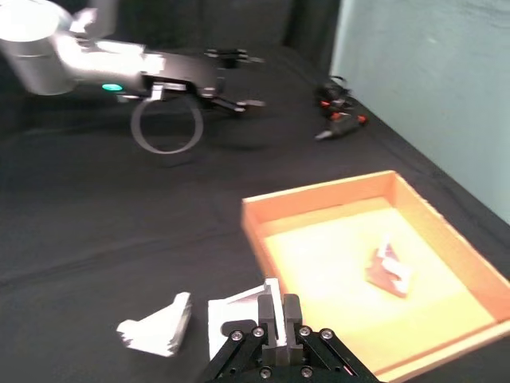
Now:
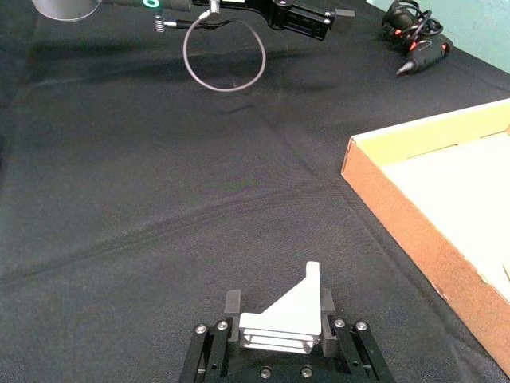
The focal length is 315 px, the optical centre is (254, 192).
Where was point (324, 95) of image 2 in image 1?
[252, 155]
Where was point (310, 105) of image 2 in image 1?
[237, 164]
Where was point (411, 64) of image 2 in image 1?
[329, 132]
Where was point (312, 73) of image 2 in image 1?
[249, 135]
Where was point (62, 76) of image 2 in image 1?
[46, 127]
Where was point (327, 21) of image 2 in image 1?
[241, 109]
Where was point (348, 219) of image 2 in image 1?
[236, 260]
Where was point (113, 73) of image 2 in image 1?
[87, 126]
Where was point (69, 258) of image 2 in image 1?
[25, 277]
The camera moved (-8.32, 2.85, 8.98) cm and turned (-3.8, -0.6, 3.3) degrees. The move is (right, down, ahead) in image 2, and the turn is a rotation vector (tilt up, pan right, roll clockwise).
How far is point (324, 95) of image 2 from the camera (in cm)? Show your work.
Same point in image 1: (252, 155)
Lens distortion: small
With the camera's turn undone = (252, 155) rotated by (3.8, 0.6, -3.3) degrees = (253, 134)
Disparity in x = 253 − 324 = -71 px
Pixels from centre = 253 − 254 = -1 px
Depth = (focal length × move right − pixels from centre × move ahead) ÷ disparity = (315 × (-8.32) − (-1) × 8.98) ÷ (-71) = (-2620.8 − (-8.98)) ÷ (-71) = -2611.82 ÷ (-71) = 36.8 cm
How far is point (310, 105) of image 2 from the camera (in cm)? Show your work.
Same point in image 1: (237, 164)
Lens distortion: small
With the camera's turn undone = (237, 164) rotated by (3.8, 0.6, -3.3) degrees = (238, 144)
Disparity in x = 238 − 310 = -72 px
Pixels from centre = 238 − 254 = -16 px
Depth = (focal length × move right − pixels from centre × move ahead) ÷ disparity = (315 × (-8.32) − (-16) × 8.98) ÷ (-72) = (-2620.8 − (-143.68)) ÷ (-72) = -2477.12 ÷ (-72) = 34.4 cm
